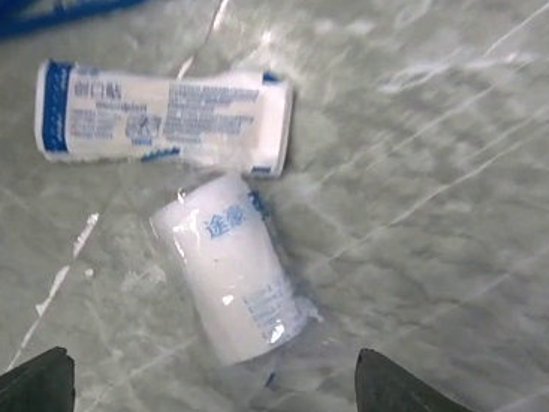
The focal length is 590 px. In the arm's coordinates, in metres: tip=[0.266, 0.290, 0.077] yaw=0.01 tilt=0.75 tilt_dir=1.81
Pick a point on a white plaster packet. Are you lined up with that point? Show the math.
White plaster packet: at (228, 119)
Going straight down, the gripper lands at: (236, 340)
Error right in the picture ~ -0.006 m
Error up in the picture ~ 0.067 m
Picture right, in the arm's axes = (cos(yaw), sin(yaw)) = (cos(0.01), sin(0.01)) = (1.000, 0.010)
Picture up, in the arm's axes = (-sin(yaw), cos(yaw)) = (-0.010, 1.000)
Move = error right * picture right + error up * picture up = -0.006 * (1.000, 0.010) + 0.067 * (-0.010, 1.000) = (-0.007, 0.067) m
Goal = tip + move = (0.266, 0.290) + (-0.007, 0.067) = (0.259, 0.357) m
Distance to move = sqrt((-0.007)**2 + 0.067**2) = 0.067 m
Lined up (within 0.02 m)? 0.067 >= 0.02, so no
